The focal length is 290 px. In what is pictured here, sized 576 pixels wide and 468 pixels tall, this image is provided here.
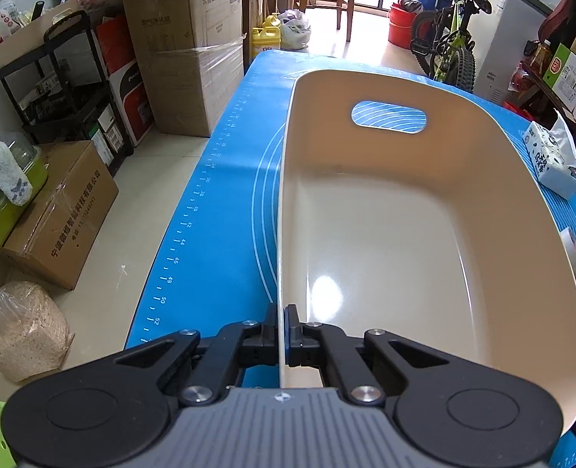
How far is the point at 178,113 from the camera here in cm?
93.9

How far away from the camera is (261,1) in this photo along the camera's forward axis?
3.755ft

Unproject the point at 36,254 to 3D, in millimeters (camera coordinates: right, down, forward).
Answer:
(-624, 45, 508)

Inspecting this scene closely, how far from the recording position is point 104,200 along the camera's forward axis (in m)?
0.786

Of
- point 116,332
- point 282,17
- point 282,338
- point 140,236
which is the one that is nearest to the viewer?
point 282,338

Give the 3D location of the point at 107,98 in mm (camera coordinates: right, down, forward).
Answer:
(-608, -466, 756)

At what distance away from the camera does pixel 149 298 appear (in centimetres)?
22.7

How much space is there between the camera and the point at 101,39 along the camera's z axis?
587mm

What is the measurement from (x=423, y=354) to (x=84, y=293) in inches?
34.44

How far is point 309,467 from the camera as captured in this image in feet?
0.125

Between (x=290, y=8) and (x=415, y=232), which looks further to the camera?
(x=290, y=8)

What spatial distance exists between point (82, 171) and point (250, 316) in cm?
75.1

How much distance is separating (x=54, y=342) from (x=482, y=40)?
2124 millimetres

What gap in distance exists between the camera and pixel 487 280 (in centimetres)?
21.8

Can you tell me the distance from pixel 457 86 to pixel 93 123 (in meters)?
1.053

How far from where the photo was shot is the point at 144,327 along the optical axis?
212 mm

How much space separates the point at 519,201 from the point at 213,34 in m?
0.944

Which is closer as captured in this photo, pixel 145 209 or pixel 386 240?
pixel 386 240

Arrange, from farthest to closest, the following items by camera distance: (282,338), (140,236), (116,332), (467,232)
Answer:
(140,236) > (116,332) > (467,232) > (282,338)

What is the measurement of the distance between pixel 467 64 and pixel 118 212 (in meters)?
1.113

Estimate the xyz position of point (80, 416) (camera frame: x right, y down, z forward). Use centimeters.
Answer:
(-4.6, 4.0, 4.1)

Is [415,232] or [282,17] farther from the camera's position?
[282,17]

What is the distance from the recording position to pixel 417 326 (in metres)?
0.216
